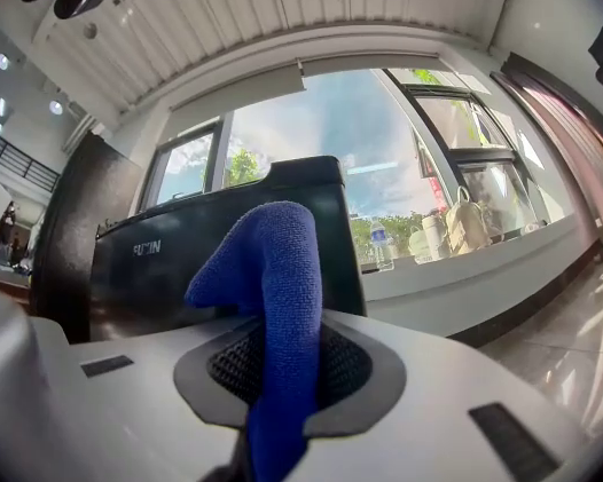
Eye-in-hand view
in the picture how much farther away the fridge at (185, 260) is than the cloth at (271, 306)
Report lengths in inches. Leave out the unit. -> 2.4
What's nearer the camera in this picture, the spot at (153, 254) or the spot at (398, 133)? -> spot at (153, 254)
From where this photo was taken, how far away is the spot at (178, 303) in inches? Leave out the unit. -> 5.0
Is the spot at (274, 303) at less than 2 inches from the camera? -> No
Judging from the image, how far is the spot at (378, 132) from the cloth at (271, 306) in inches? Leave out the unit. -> 59.2
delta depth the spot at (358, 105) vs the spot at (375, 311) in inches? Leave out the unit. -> 25.2
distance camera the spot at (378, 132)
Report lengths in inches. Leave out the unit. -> 44.6
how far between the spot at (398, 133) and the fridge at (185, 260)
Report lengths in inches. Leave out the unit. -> 61.8
